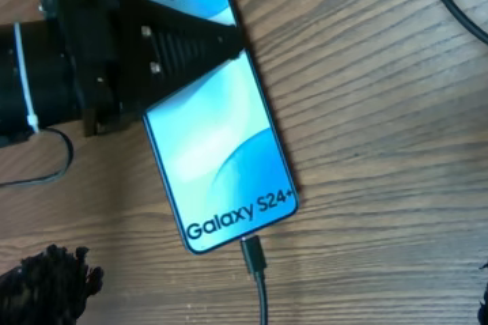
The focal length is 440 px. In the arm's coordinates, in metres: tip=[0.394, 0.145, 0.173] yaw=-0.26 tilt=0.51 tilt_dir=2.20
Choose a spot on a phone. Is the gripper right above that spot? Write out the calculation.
Phone: at (214, 136)
Spot straight below the gripper: (415, 139)
Error right in the image: about -0.120 m
Error up in the image: about -0.002 m
Image right, in the arm's axes = (cos(yaw), sin(yaw)) = (cos(-0.26), sin(-0.26)) = (0.966, -0.257)
Image up, in the arm's axes = (-sin(yaw), cos(yaw)) = (0.257, 0.966)
Move = error right * image right + error up * image up = -0.120 * (0.966, -0.257) + (-0.002) * (0.257, 0.966) = (-0.116, 0.029) m
Goal = tip + move = (0.394, 0.145) + (-0.116, 0.029) = (0.278, 0.174) m
Length of the move = sqrt((-0.116)^2 + 0.029^2) = 0.120 m
Lined up (within 0.02 m)? 0.120 >= 0.02, so no
